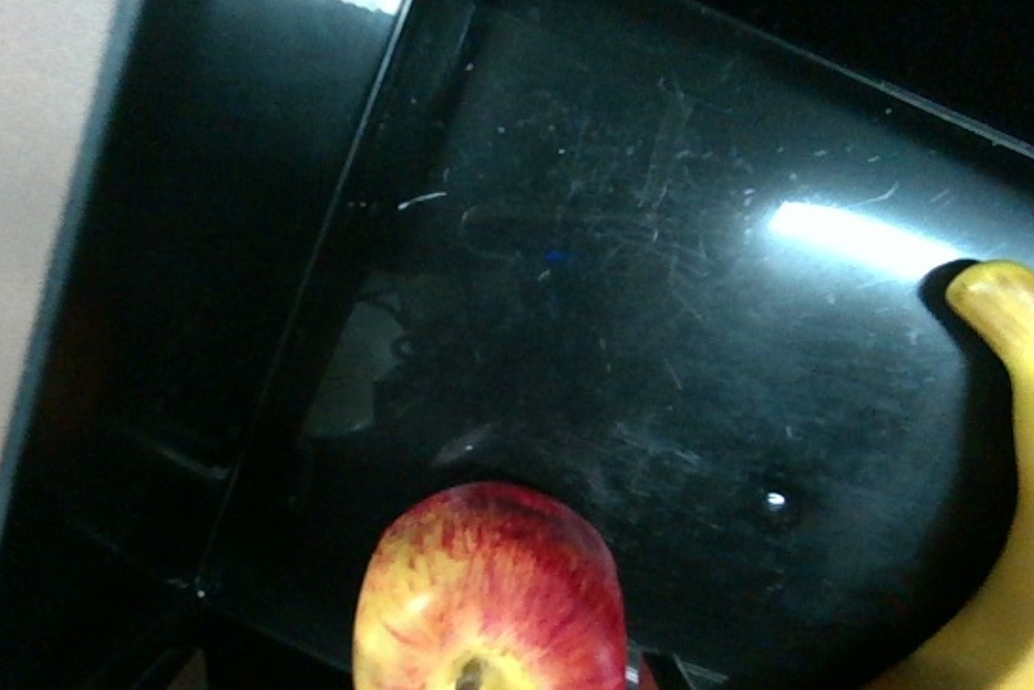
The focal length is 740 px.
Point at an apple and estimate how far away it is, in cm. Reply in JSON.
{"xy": [491, 639], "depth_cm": 15.8}
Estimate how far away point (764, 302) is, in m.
0.198
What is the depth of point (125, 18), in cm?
10.5
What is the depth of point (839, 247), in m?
0.192
